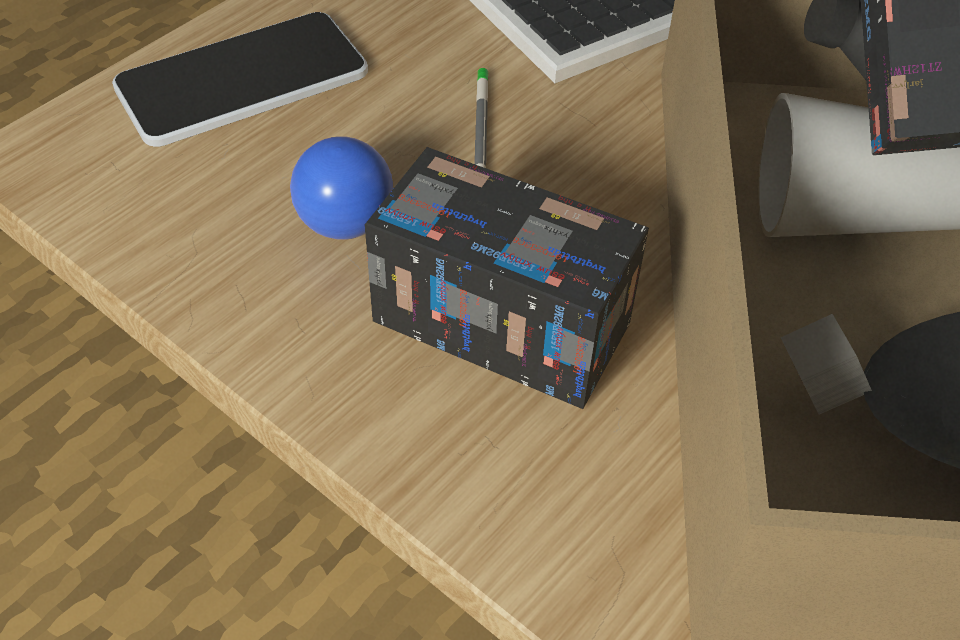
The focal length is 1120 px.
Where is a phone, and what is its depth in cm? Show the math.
Pixel: (237, 78)
Edge pixels: (127, 113), (348, 40)
Apparent size = √((348 - 127)² + (113 - 40)²) = 233 px
True size ≈ 15.0 cm
Depth = focal length · true size / apparent size = 1120 · 15.0 / 233 = 72.1 cm
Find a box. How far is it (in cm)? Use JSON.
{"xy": [504, 274], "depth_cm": 51.9}
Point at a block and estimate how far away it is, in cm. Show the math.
Pixel: (826, 364)
Edge pixels: (807, 325), (846, 402)
Apparent size = √((846 - 807)² + (402 - 325)²) = 86 px
True size ≈ 4.0 cm
Depth = focal length · true size / apparent size = 1120 · 4.0 / 86 = 52.1 cm
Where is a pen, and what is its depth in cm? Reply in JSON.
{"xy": [481, 117], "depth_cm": 69.3}
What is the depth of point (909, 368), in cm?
55.2
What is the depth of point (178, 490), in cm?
152.1
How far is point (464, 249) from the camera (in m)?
0.529
